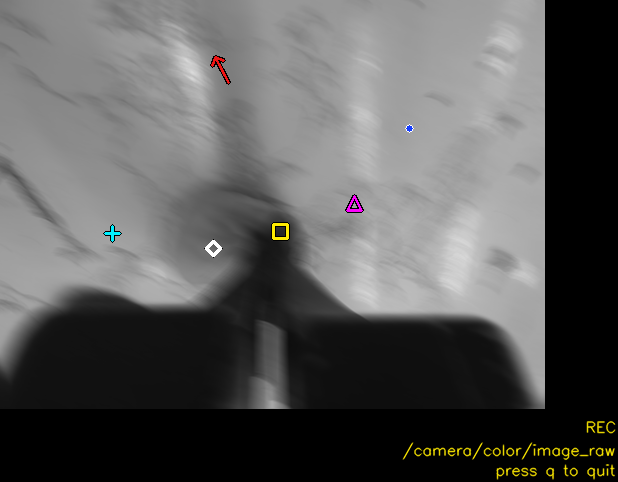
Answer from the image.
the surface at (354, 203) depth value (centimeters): 15.3
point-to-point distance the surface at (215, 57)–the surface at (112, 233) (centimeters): 9.5
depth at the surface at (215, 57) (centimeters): 11.3
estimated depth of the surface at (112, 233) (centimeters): 15.6
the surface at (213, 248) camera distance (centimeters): 15.0
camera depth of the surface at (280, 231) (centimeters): 14.5
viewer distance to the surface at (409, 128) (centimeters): 13.2
